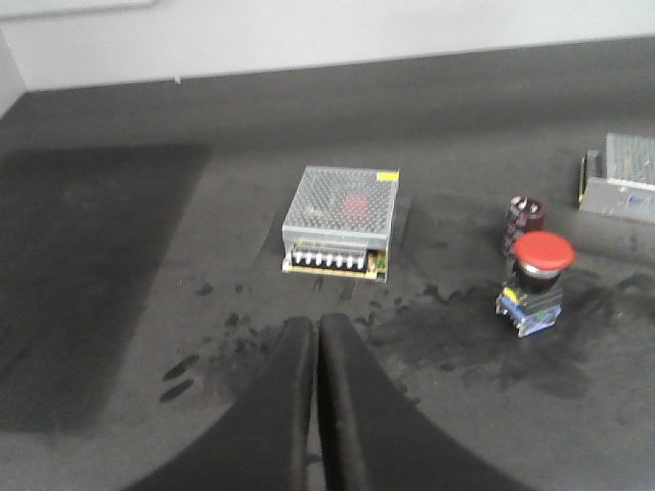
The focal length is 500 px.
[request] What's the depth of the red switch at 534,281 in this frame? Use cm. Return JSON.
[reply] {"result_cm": 37}
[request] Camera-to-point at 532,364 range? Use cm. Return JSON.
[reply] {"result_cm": 37}
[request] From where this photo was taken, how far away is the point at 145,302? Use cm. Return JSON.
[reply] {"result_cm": 45}
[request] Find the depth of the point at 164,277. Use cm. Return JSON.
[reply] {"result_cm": 47}
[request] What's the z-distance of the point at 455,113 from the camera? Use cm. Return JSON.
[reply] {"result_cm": 70}
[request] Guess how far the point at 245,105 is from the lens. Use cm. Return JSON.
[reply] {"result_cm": 76}
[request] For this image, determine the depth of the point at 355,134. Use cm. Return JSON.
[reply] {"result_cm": 67}
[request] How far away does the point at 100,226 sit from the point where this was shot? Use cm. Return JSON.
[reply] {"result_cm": 54}
